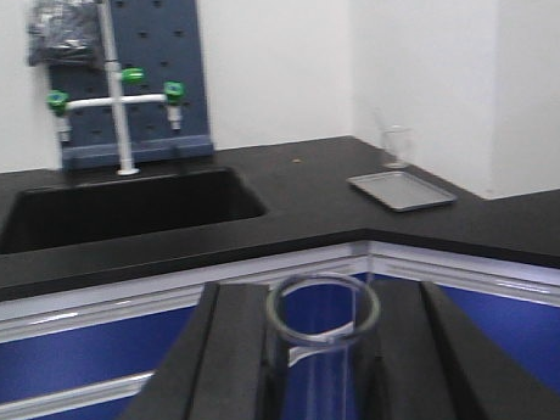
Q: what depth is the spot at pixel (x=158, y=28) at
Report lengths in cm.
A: Roughly 159.4 cm from the viewpoint.
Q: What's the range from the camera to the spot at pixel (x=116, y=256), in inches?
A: Its depth is about 41.7 in.
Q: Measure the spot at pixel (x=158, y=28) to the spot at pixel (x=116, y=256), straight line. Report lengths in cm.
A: Best guess: 77.6 cm.
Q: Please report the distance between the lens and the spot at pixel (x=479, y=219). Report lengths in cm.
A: Somewhere near 111.8 cm.
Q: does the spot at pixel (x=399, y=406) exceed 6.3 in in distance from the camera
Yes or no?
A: no
